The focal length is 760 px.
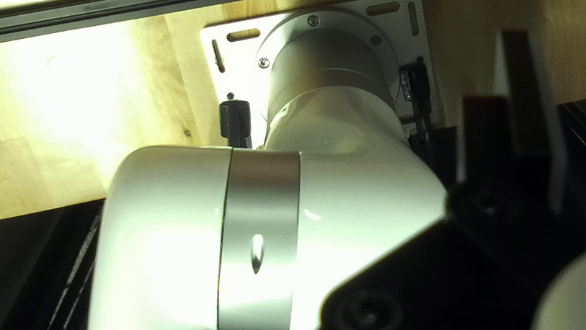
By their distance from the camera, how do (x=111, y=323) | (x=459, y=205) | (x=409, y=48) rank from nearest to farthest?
(x=459, y=205)
(x=111, y=323)
(x=409, y=48)

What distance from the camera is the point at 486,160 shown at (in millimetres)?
115

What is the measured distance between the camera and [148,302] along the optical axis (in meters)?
0.371

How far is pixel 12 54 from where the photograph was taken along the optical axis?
0.668 m

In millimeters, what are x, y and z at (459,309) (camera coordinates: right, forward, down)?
(21, 96, 18)

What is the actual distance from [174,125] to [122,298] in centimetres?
34.0

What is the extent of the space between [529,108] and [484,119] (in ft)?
0.040

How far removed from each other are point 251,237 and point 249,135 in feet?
1.025

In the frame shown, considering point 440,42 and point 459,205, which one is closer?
point 459,205

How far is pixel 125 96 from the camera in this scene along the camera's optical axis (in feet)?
2.248

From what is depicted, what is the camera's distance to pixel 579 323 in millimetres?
68

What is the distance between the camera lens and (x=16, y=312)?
1.192m

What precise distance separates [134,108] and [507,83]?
1.954 feet

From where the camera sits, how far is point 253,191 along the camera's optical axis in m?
0.379

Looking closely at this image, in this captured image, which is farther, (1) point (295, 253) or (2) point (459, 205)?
(1) point (295, 253)

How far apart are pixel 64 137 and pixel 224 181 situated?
0.362 meters

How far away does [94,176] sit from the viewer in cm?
71.9

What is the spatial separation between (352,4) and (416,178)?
281mm

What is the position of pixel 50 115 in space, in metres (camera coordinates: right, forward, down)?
(-0.202, 0.693, -0.044)

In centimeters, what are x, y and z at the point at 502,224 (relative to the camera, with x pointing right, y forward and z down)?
(2.7, 9.6, 0.8)

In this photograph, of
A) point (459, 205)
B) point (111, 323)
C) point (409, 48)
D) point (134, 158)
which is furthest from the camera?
point (409, 48)

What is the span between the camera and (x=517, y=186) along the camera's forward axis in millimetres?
103

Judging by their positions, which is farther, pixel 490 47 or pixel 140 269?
pixel 490 47
